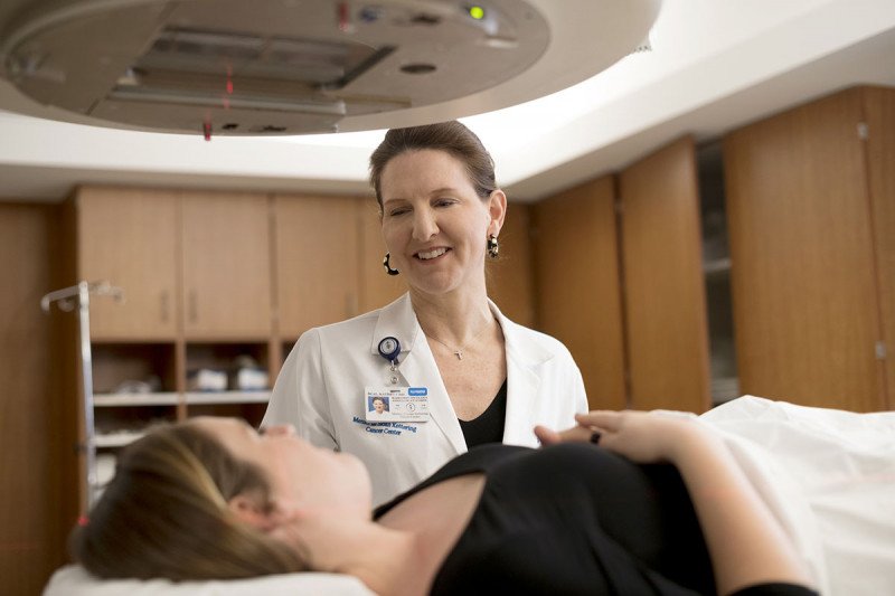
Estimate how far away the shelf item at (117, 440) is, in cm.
512.1
